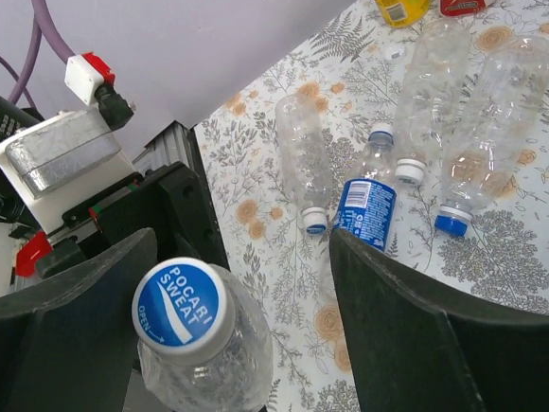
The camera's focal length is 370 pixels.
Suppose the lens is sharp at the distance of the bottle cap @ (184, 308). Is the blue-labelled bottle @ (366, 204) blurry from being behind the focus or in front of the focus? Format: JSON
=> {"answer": "behind the focus"}
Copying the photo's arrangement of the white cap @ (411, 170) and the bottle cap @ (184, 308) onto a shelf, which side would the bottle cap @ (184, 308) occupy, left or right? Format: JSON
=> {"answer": "left"}
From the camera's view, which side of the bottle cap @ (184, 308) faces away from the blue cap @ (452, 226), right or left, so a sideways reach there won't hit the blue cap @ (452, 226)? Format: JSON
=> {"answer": "left"}
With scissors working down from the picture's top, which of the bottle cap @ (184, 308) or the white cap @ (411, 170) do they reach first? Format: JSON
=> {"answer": "the white cap"}
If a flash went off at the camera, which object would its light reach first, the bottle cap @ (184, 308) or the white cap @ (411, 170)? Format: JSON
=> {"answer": "the bottle cap"}
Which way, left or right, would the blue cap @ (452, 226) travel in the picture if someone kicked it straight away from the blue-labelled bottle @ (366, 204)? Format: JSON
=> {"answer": "right"}
